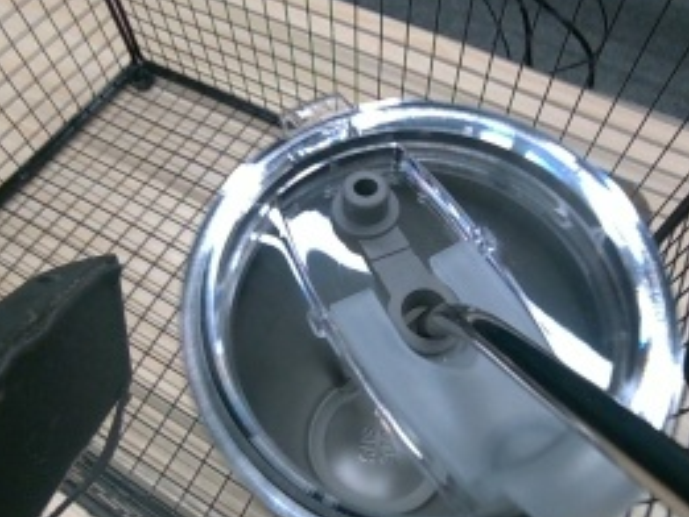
Quick one: pixel (294, 101) nearer the lens than pixel (426, 9)? Yes.
Quick one: pixel (104, 69) nearer the lens than pixel (170, 420)? No.
Quick one: pixel (238, 141) nearer the lens than pixel (120, 349)? No.
I'm checking: pixel (241, 35) further than 200 millimetres from the camera? Yes.
Pixel (170, 420) to pixel (104, 69), how far? In mm, please. 239 millimetres.
